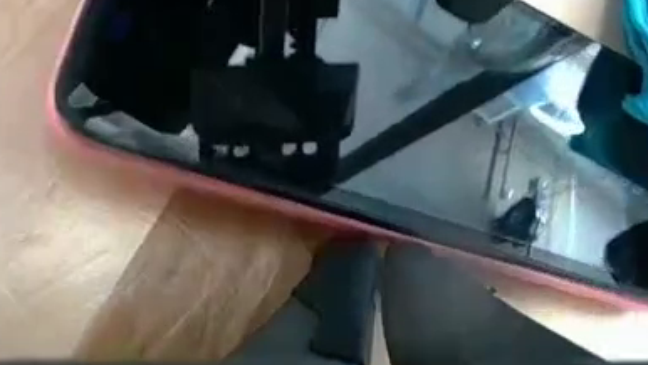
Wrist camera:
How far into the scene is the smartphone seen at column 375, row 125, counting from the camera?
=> Roughly 11.4 centimeters from the viewpoint.
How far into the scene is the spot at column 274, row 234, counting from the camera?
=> Roughly 10.8 centimeters from the viewpoint.
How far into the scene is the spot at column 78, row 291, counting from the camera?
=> Roughly 9.1 centimeters from the viewpoint.
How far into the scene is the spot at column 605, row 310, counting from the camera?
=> Roughly 13.6 centimeters from the viewpoint.
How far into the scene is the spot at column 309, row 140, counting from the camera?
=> Roughly 10.8 centimeters from the viewpoint.
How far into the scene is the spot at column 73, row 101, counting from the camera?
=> Roughly 9.2 centimeters from the viewpoint.
